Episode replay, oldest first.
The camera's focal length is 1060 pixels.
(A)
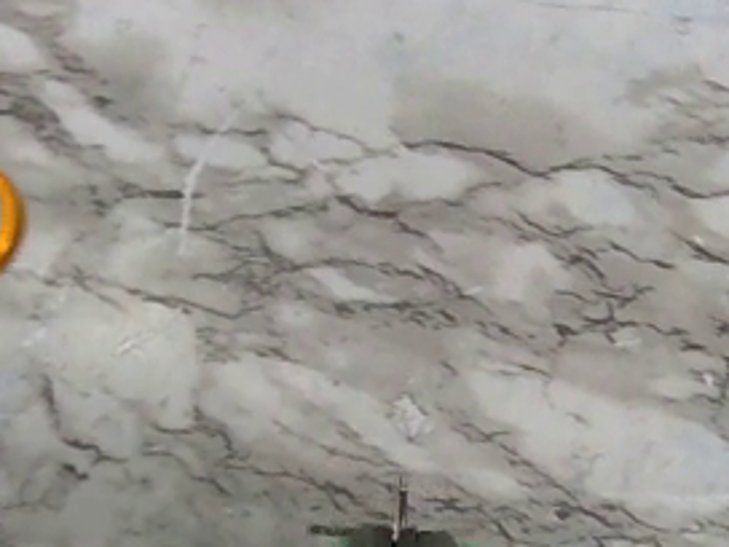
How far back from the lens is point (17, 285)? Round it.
Approximately 28 cm.
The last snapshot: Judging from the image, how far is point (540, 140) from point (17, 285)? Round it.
Approximately 14 cm.
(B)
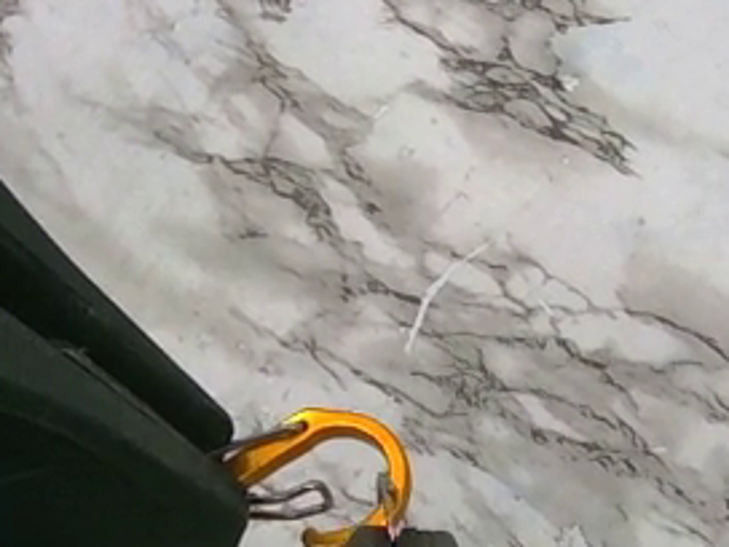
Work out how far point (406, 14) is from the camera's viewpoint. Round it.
Approximately 35 cm.
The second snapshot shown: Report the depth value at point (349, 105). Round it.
Approximately 34 cm.
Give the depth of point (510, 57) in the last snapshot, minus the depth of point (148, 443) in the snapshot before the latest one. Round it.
8 cm.
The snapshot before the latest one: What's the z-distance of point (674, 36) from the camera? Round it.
Approximately 28 cm.
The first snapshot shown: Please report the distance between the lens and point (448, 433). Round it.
Approximately 25 cm.
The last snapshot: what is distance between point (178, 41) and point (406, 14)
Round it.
Approximately 7 cm.
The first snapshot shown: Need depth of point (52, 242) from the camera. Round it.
Approximately 28 cm.
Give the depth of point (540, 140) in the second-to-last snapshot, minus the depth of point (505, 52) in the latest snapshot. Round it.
-7 cm.
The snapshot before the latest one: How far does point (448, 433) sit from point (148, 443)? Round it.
Approximately 7 cm.
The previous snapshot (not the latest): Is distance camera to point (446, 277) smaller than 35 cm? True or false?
True.
